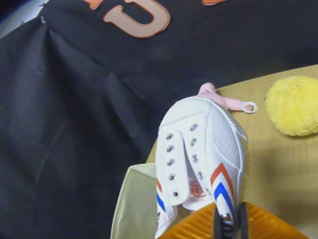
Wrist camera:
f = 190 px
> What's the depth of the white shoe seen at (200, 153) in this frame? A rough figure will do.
Roughly 134 mm.
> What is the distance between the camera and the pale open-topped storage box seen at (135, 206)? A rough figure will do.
Roughly 406 mm.
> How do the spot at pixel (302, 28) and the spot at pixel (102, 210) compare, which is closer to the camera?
The spot at pixel (302, 28).
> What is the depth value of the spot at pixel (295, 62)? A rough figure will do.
Roughly 529 mm.
